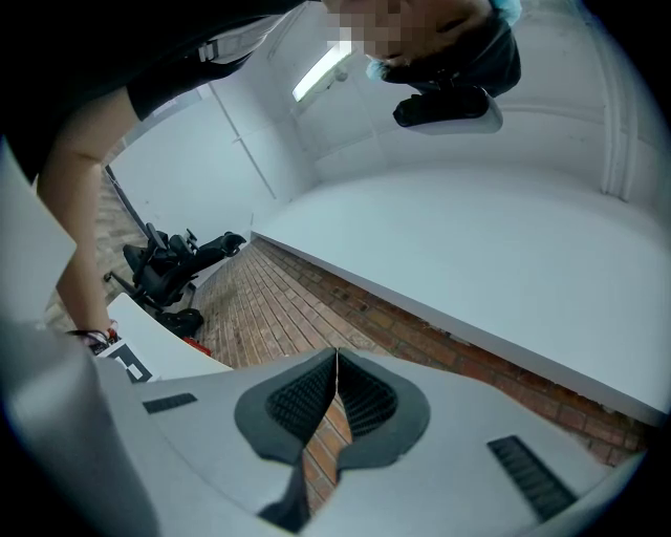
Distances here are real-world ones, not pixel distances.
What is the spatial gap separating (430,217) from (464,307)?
50.9 centimetres

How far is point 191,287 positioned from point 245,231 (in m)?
1.297

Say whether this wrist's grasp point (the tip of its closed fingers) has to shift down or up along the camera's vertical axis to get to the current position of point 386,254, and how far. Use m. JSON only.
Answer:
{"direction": "up", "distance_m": 0.108}

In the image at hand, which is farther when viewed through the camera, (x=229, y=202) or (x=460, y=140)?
(x=229, y=202)

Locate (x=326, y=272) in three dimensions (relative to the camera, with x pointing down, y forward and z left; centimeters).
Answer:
(2.8, 96.7, 6.9)

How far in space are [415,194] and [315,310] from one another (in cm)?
96.9

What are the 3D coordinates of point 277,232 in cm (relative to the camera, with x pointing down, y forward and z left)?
(-37.3, 159.5, 64.0)

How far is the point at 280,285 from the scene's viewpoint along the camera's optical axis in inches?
41.88

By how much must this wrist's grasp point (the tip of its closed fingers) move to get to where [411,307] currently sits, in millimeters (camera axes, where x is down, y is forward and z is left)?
(79, 379, -249)

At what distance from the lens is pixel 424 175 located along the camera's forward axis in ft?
3.823

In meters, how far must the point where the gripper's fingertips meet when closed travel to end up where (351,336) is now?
0.534

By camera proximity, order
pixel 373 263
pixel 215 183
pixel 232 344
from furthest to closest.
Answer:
pixel 215 183 → pixel 232 344 → pixel 373 263

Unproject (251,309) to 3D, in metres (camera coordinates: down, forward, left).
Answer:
(0.291, 0.991, 0.596)

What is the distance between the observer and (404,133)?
1390 millimetres

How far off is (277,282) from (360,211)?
2.594ft

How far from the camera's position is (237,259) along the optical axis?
6.723 ft

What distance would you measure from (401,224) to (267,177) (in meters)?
2.674

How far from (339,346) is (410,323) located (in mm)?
282

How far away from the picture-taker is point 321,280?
0.926 meters

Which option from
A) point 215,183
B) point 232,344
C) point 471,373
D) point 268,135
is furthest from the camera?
point 268,135

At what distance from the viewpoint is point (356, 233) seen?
0.873m

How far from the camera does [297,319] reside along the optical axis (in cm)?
76.9

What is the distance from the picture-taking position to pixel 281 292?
1.005 metres

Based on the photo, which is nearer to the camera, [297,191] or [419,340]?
[419,340]

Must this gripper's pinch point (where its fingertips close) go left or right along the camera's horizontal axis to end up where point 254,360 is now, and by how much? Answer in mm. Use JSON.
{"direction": "left", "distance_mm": 407}

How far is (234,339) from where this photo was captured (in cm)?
83.5

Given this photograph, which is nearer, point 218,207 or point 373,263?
point 373,263
